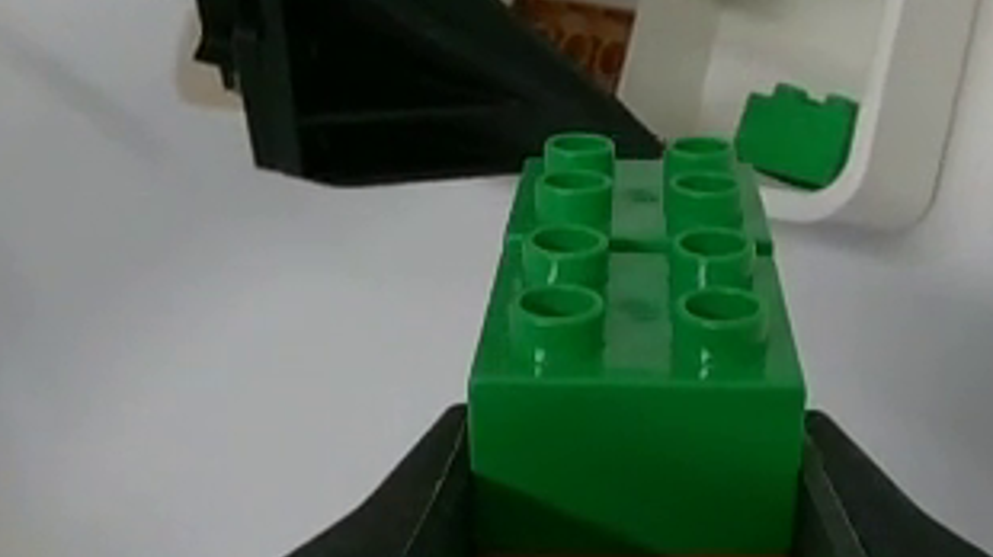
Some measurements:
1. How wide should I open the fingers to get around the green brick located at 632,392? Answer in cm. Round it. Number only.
3
